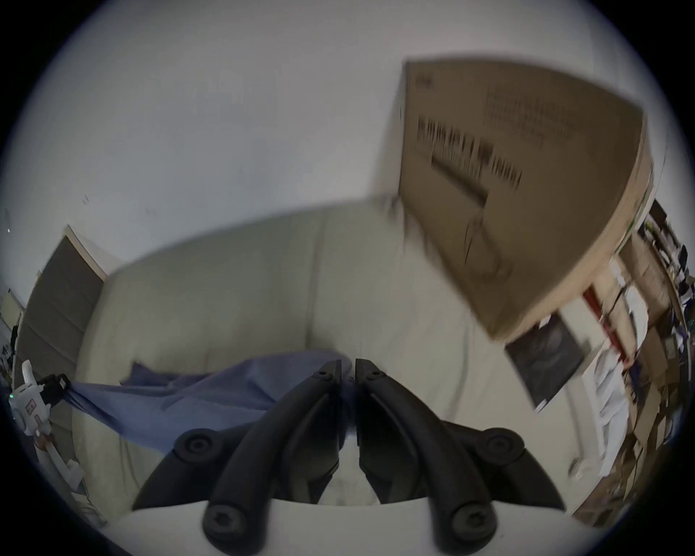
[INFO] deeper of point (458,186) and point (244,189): point (244,189)
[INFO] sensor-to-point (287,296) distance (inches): 16.8
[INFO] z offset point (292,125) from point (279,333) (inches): 3.0
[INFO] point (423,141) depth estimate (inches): 17.0
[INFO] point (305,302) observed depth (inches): 16.3
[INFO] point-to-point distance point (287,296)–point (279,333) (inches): 3.4
